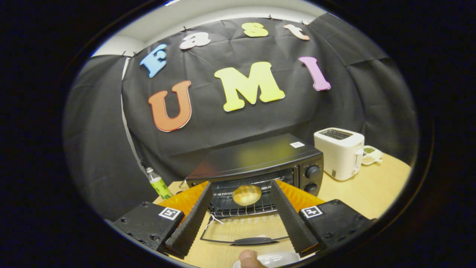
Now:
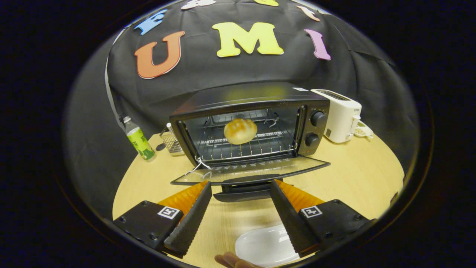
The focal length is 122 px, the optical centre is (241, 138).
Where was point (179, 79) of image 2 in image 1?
[193, 135]
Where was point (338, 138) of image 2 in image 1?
[344, 176]
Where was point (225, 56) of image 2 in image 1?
[231, 110]
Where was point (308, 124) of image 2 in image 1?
[303, 179]
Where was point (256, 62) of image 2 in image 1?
[260, 112]
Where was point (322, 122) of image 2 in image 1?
[317, 175]
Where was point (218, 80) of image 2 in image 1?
[228, 135]
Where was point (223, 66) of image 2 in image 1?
[231, 121]
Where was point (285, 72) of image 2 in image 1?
[290, 117]
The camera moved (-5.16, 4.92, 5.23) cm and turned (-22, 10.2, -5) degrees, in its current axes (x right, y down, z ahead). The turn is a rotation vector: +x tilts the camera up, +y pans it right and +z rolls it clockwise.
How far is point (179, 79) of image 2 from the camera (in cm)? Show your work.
Same point in image 1: (193, 135)
Lens distortion: too large to triangulate
Depth by eye ≈ 45.8 cm
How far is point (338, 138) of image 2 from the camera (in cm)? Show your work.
Same point in image 1: (344, 176)
Lens distortion: too large to triangulate
Depth by eye ≈ 31.2 cm
